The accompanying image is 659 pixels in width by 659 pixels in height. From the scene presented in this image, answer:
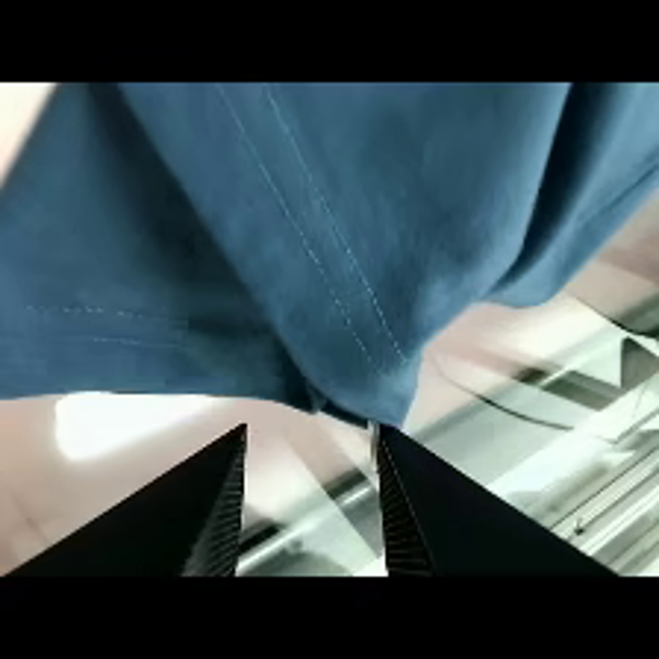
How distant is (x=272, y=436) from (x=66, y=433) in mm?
66

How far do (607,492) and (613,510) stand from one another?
27 millimetres

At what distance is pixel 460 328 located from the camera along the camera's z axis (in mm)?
252

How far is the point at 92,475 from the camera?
179 millimetres

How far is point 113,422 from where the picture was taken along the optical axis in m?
0.17

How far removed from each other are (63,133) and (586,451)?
0.33 m

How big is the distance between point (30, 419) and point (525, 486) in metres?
0.26

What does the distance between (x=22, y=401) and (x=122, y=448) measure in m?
0.03

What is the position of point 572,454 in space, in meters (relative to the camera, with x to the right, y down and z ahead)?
(0.137, 0.059, 0.366)

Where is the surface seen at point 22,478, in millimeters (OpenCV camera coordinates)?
(-67, 32, 167)

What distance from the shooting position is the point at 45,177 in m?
0.13

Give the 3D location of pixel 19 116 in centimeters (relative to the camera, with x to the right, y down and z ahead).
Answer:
(-5.1, -4.0, 12.5)

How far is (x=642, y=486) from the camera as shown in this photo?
45.3cm

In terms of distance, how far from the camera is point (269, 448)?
21.7cm

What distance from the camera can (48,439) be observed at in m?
0.17

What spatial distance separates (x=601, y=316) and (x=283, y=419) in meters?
0.17

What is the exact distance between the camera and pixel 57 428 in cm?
16.5

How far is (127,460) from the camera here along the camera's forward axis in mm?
183
